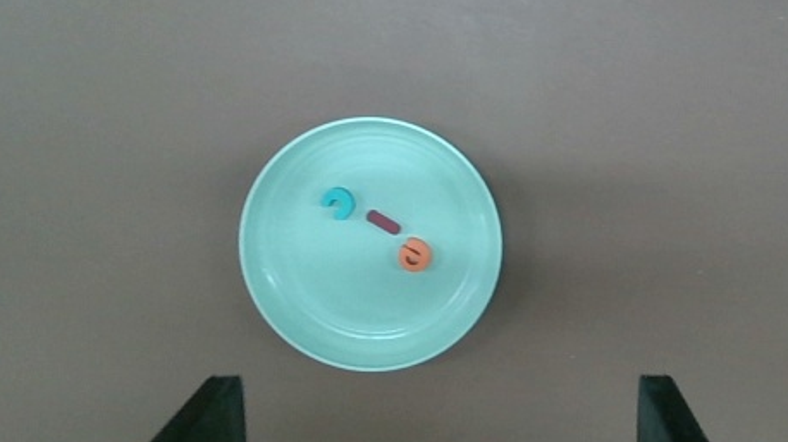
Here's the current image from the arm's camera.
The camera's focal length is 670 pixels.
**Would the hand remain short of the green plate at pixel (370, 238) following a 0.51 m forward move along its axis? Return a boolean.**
false

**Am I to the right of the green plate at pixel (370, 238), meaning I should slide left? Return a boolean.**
true

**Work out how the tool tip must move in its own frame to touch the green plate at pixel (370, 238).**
0.080 m to the left / 0.048 m down / 0.357 m forward

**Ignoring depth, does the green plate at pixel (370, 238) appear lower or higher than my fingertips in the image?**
higher

